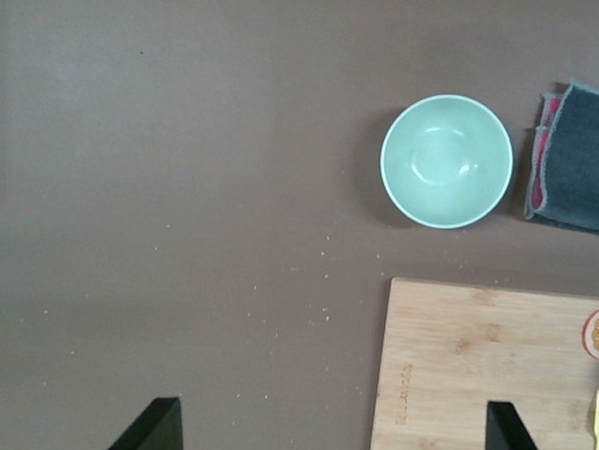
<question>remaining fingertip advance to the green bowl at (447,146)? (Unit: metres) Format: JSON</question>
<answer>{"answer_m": 0.350}</answer>
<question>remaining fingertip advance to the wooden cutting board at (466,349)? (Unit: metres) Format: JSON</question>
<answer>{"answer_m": 0.358}</answer>
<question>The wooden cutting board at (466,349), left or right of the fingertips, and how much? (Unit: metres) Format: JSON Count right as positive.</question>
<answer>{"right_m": 0.110}</answer>
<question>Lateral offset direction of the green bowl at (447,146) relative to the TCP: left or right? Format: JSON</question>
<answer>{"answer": "right"}</answer>
